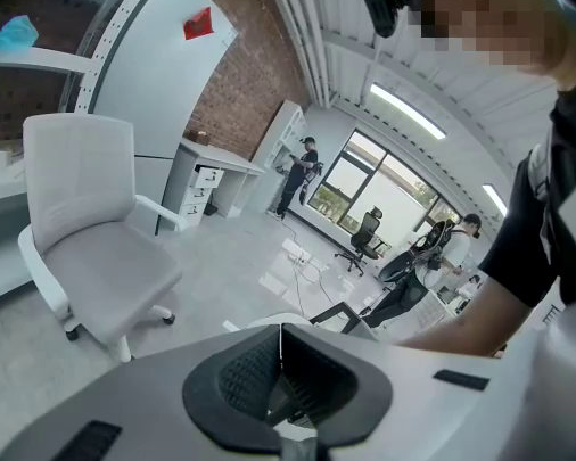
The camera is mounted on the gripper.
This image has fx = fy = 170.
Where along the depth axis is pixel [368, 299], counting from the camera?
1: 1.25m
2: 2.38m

2: 2.38m

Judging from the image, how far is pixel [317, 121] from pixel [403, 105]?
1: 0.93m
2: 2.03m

2: 2.03m

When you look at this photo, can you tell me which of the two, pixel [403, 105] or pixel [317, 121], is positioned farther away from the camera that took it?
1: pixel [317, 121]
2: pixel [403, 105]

1: pixel [317, 121]

